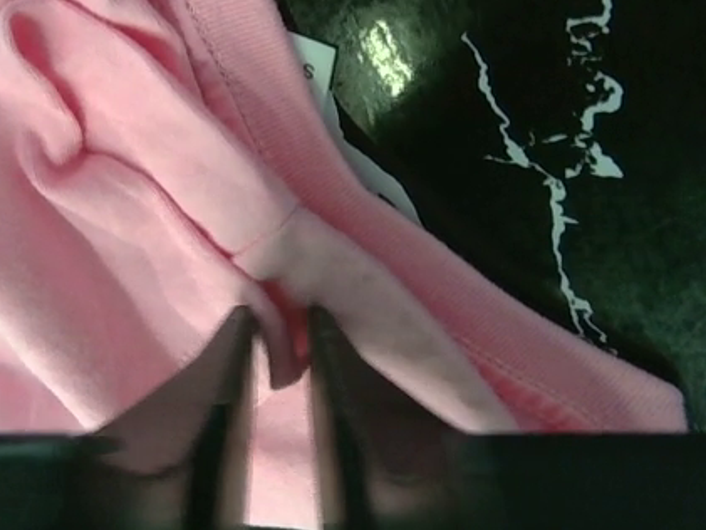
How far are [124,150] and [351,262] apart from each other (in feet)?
0.178

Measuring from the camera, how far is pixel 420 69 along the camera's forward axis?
0.113 metres

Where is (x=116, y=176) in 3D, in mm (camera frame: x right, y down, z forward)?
(-51, -19, 137)

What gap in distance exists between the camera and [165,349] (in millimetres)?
159

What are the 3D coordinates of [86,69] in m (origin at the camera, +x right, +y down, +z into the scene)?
(-0.052, -0.038, 0.123)

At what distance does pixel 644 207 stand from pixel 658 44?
2.8 centimetres

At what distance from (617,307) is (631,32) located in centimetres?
5.2

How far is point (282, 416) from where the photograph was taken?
17.0 cm

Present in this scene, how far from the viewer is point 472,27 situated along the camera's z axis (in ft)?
0.346

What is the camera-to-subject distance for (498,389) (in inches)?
5.46

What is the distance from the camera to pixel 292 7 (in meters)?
0.114

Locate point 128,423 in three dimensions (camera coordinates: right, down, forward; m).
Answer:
(-0.028, 0.020, 0.081)

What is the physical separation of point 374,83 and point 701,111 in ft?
0.169

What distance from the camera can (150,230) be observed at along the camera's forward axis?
140mm

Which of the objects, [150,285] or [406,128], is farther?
[150,285]

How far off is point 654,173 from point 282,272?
0.226ft

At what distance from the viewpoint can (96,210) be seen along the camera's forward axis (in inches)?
5.51

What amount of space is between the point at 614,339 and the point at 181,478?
105mm

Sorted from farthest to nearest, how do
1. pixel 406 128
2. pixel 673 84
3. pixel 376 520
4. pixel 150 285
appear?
pixel 150 285
pixel 406 128
pixel 673 84
pixel 376 520

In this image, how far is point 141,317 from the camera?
15.5 centimetres

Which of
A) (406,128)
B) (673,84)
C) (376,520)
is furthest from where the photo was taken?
(406,128)

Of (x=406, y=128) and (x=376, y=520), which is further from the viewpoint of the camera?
(x=406, y=128)
